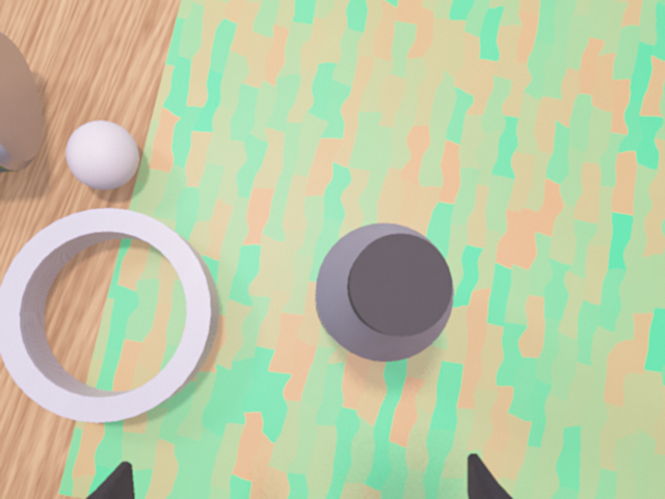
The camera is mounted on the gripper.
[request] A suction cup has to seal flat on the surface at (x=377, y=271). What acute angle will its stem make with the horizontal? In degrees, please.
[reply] 90°.
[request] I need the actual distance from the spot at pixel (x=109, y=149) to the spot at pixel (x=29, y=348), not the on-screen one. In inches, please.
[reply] 3.9 inches.
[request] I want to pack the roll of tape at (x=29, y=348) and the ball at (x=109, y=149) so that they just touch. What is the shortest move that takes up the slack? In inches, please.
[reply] 0.5 inches.
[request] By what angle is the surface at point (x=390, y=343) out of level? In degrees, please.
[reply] 65°.
